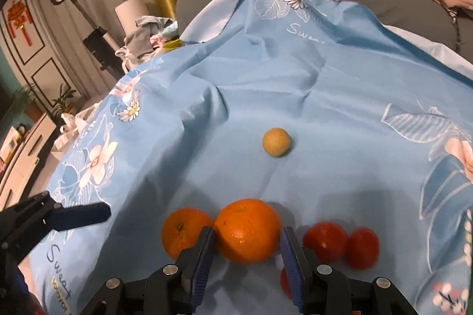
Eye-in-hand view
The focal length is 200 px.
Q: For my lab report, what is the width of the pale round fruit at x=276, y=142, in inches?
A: 1.1
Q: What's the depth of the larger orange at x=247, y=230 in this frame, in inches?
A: 4.6
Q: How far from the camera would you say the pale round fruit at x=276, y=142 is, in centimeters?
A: 17.6
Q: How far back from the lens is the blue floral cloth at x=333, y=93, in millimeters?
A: 182
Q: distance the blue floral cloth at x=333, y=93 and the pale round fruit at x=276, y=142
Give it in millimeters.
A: 84
